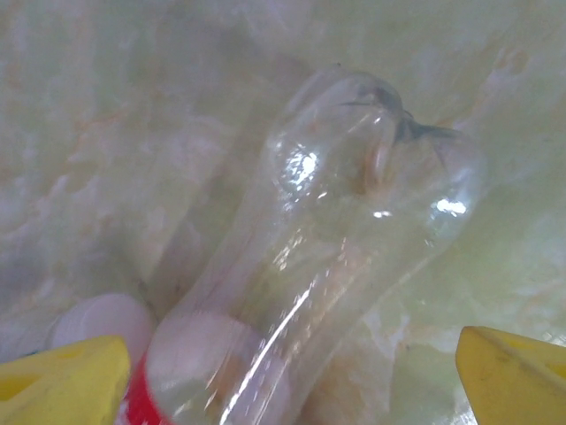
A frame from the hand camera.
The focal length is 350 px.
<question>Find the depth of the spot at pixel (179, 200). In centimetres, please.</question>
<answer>Approximately 16.9 centimetres.</answer>
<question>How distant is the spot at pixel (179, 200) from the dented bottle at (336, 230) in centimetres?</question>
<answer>Approximately 7.9 centimetres.</answer>
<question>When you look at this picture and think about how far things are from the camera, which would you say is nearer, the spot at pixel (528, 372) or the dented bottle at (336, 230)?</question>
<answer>The spot at pixel (528, 372).</answer>
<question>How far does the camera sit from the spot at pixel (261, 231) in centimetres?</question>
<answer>Approximately 15.4 centimetres.</answer>
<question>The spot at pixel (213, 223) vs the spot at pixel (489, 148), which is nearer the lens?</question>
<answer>The spot at pixel (489, 148).</answer>
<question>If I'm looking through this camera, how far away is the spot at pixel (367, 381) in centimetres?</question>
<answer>Approximately 14.8 centimetres.</answer>
